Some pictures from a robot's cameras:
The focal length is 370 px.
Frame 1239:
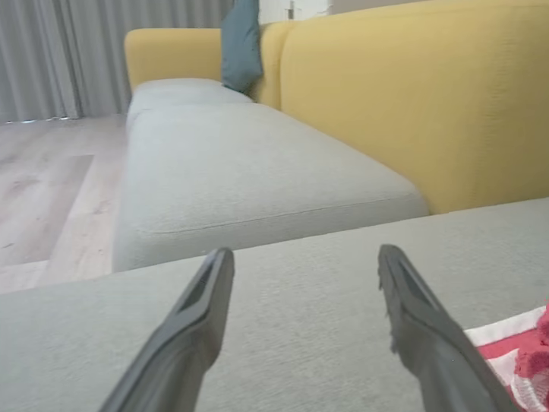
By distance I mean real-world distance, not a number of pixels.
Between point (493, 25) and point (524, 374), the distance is 601 mm.
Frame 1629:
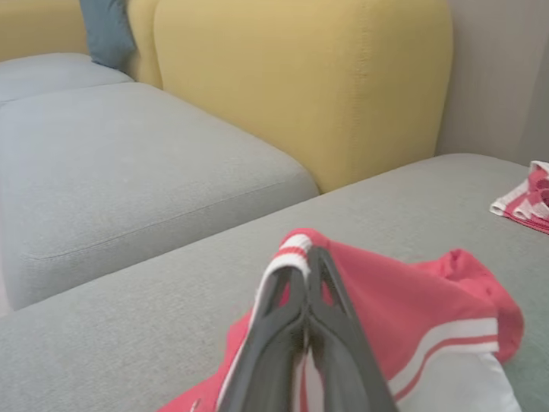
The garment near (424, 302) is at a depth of 153 mm.
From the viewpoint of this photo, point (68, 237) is 583 mm away.
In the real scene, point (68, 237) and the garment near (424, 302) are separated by 572 mm, point to point.
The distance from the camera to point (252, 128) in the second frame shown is 1028 mm.
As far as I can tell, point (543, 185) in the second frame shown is 482 mm from the camera.
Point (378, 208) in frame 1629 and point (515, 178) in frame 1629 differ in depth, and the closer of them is point (378, 208) in frame 1629.
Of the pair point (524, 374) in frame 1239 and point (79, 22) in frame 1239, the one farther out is point (79, 22) in frame 1239.
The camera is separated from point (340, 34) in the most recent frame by 687 mm.
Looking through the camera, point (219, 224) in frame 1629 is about 671 mm away.
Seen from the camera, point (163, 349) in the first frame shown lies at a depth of 69 mm.
